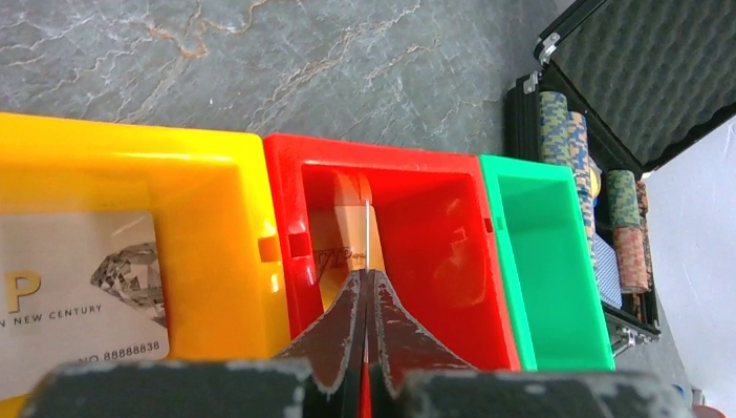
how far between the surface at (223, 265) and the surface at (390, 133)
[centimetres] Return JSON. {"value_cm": 18.9}
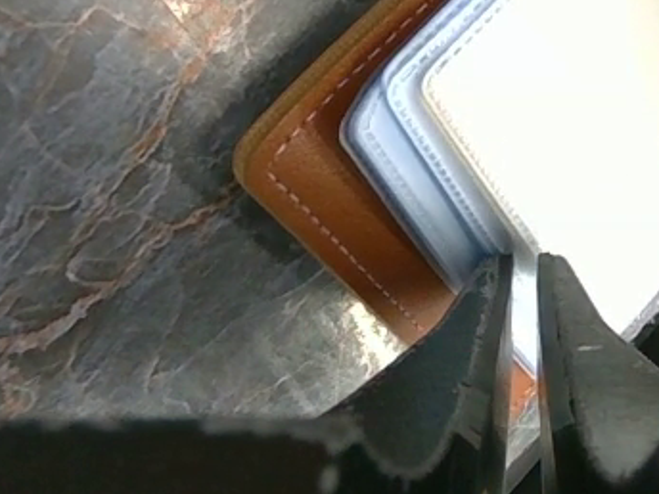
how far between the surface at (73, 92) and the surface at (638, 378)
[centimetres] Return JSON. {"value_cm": 7.0}
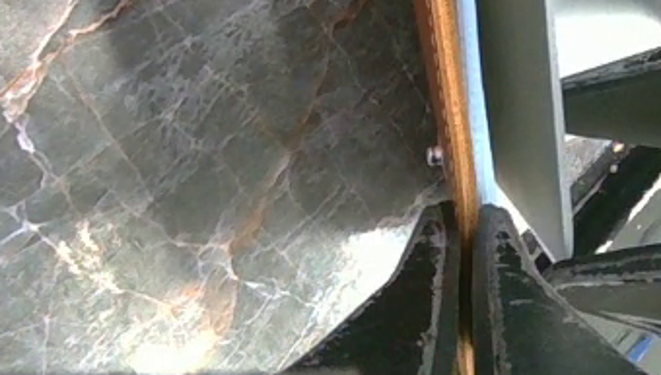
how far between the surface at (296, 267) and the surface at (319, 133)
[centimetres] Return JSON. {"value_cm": 3.0}
